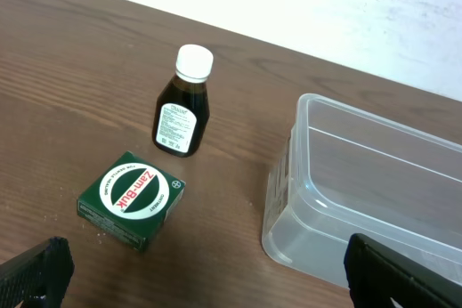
Is the end effector positioned to the left of the dark green Bayer box at (126, 202)?
no

Looking at the frame, which way is the white cap at (194, 62) from the dark green Bayer box at (126, 202), up or down?
up

Would the fingertips undershoot the level of the dark green Bayer box at (126, 202) were the gripper moved 6cm forward along its axis?
yes

Assess: does a 30cm forward motion of the gripper leave the fingertips short of the white cap at (194, 62)?
no

